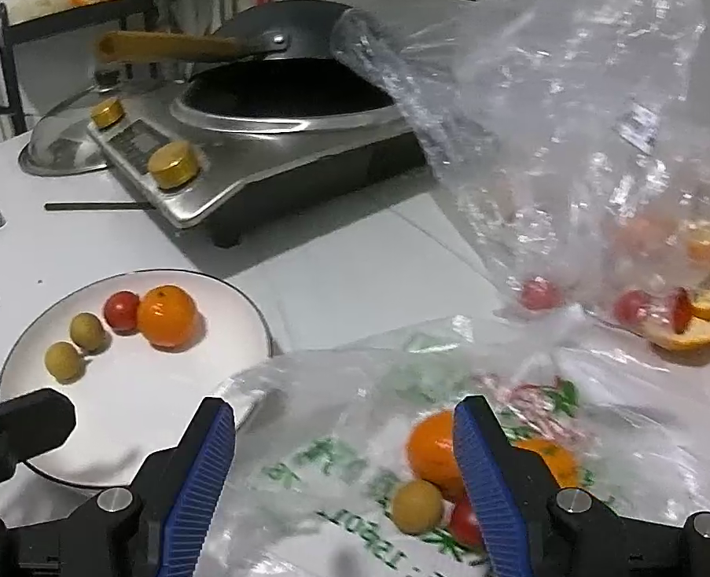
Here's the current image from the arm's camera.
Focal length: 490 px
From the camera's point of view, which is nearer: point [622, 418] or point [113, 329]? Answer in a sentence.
Between point [622, 418] and point [113, 329], the one closer to the camera is point [622, 418].
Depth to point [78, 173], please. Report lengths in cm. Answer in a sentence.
The scene depth at point [78, 173] is 54.4 centimetres.
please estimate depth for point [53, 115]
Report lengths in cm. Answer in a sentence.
The scene depth at point [53, 115] is 60.2 centimetres.
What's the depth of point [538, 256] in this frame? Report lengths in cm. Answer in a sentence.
Measured from the camera, point [538, 256] is 33.2 centimetres away.
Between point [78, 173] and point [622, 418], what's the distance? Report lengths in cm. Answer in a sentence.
The estimated distance from point [622, 418] to point [78, 173] is 63.3 centimetres.
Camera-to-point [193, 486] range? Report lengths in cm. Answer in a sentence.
Seen from the camera, point [193, 486] lies at a depth of 8.6 centimetres.
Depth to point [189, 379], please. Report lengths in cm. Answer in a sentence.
Relative to the camera, point [189, 379] sits at a depth of 28.3 centimetres.
